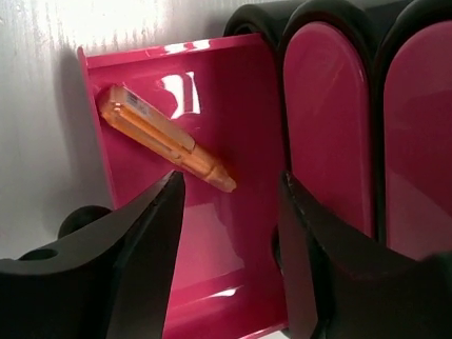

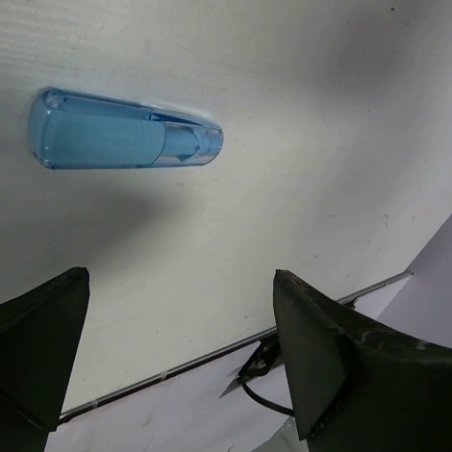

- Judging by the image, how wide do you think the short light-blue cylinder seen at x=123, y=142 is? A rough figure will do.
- approx. 1 inch
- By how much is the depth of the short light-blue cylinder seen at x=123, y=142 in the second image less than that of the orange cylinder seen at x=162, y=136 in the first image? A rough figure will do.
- 2 inches
